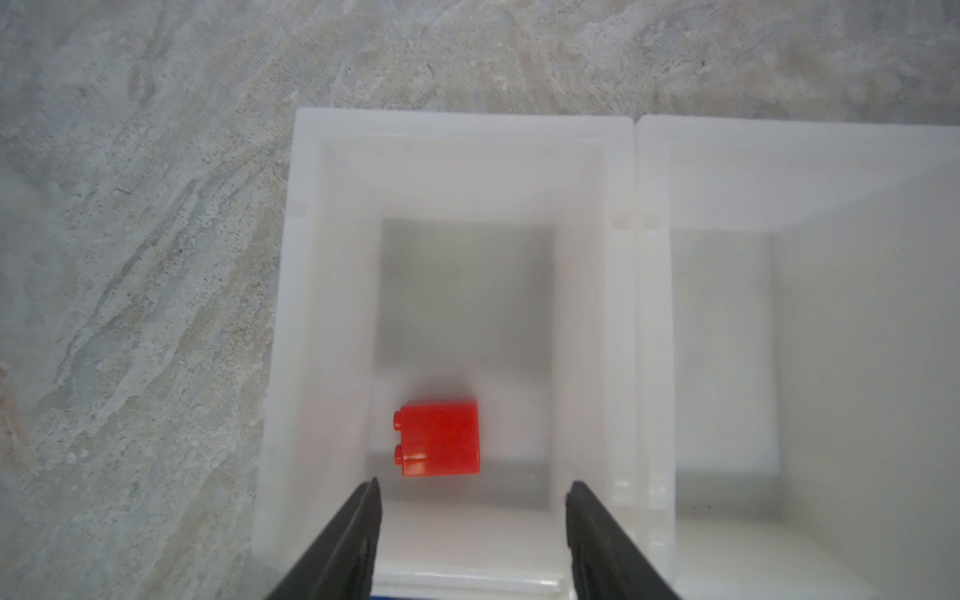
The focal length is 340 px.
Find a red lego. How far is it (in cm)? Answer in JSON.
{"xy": [438, 436], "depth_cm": 16.4}
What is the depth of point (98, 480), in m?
0.184
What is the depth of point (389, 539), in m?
0.147
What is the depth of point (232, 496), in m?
0.182
